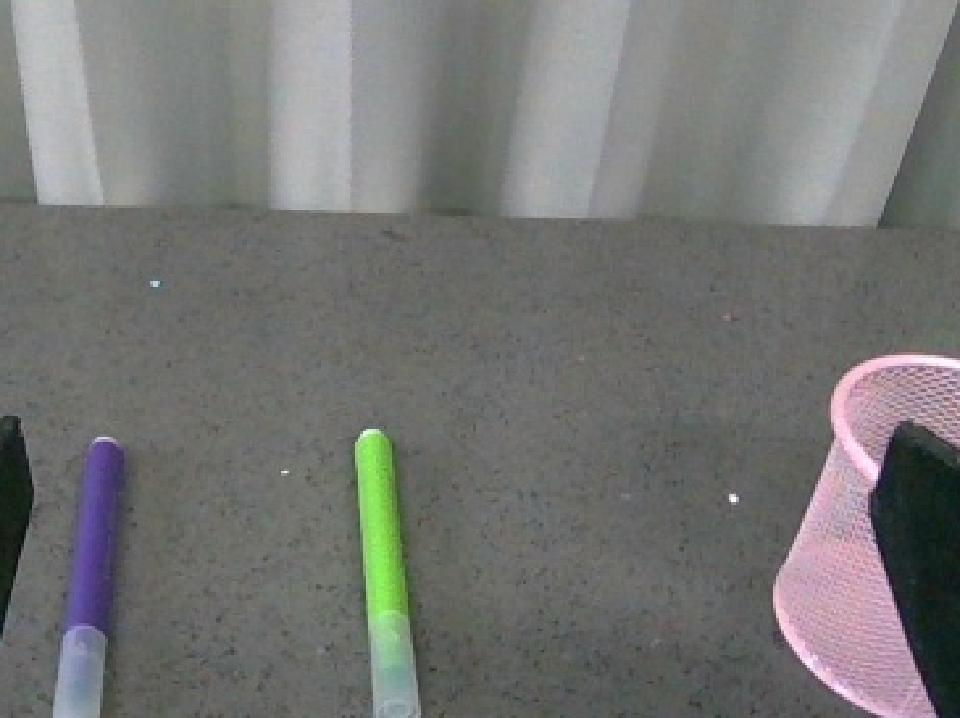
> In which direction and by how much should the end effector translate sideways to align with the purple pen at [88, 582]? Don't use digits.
Left eleven centimetres.
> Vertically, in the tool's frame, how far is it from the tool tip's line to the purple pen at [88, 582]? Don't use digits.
Down twenty-four centimetres.
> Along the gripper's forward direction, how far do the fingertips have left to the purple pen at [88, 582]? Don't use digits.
Twenty centimetres.
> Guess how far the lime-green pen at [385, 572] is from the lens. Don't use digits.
Forty centimetres.
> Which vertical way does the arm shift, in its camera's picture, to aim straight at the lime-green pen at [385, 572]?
Down.
